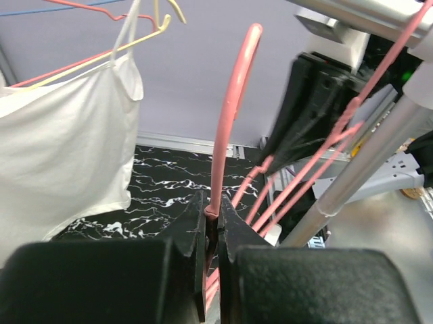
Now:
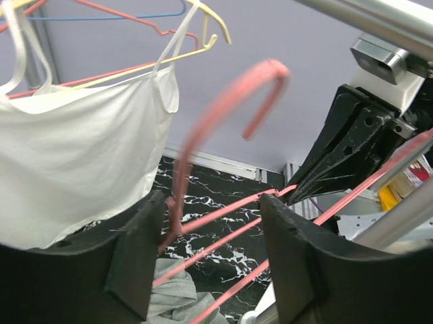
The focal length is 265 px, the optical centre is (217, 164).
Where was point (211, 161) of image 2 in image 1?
[187, 144]
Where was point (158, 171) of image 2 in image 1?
[135, 161]
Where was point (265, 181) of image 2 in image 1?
[243, 157]
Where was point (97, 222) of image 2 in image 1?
[81, 219]
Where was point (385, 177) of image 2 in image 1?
[354, 137]
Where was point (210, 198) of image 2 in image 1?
[190, 181]
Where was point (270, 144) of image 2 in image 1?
[243, 120]
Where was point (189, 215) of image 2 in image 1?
[172, 200]
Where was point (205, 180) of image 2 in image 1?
[183, 164]
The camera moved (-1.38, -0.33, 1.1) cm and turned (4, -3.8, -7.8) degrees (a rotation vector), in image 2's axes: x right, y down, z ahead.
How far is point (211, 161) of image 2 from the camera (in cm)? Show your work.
Same point in image 1: (187, 144)
Lens distortion: small
With the camera's turn undone = (187, 144) rotated by (-4, 3.8, 7.8) degrees = (206, 160)
Disparity in x = 206 - 211 = -5 px, too small to triangulate
Estimated depth: about 80.7 cm
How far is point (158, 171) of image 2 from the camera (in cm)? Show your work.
Same point in image 1: (135, 161)
Lens distortion: small
With the camera's turn undone = (135, 161) rotated by (-4, 3.8, 7.8) degrees = (154, 170)
Disparity in x = 154 - 158 = -4 px, too small to triangulate
Estimated depth: about 72.7 cm
